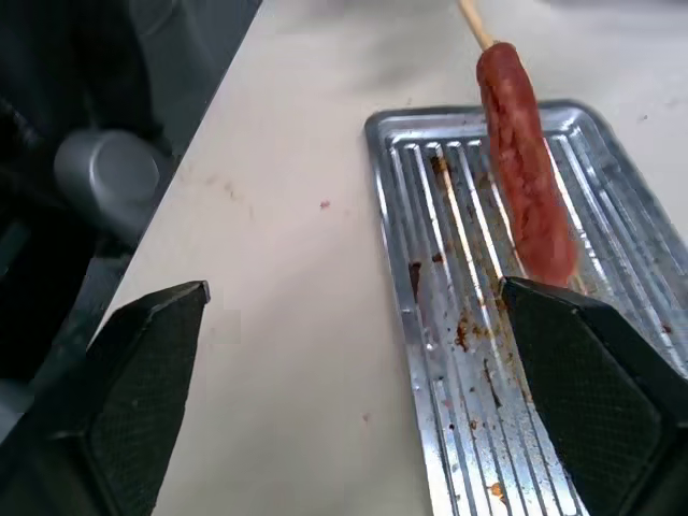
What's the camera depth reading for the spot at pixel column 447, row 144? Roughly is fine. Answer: 242 millimetres or so.
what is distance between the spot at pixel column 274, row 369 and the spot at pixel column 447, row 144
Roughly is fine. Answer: My estimate is 156 millimetres.
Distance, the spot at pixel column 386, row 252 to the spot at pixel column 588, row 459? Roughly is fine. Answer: 142 millimetres
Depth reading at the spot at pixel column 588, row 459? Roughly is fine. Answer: About 68 millimetres from the camera.
